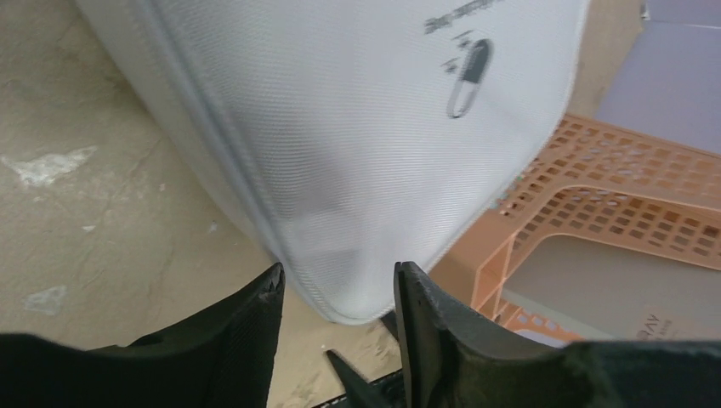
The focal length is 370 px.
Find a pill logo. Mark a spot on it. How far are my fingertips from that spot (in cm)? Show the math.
Where the fingertips would meet: pixel (346, 269), depth ≈ 14.8 cm
Pill logo: pixel (467, 87), depth ≈ 18.2 cm
Ahead = object depth - fingertip depth = 18.2 - 14.8 = 3.4 cm
Right of the fingertips ≈ 5.8 cm
Down from the fingertips ≈ -8.5 cm
Distance = √(ahead² + right² + down²) = √(3.4² + 5.8² + (-8.5)²) = 10.8 cm
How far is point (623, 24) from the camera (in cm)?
60.2
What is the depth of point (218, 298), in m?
0.253
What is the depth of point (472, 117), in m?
0.197
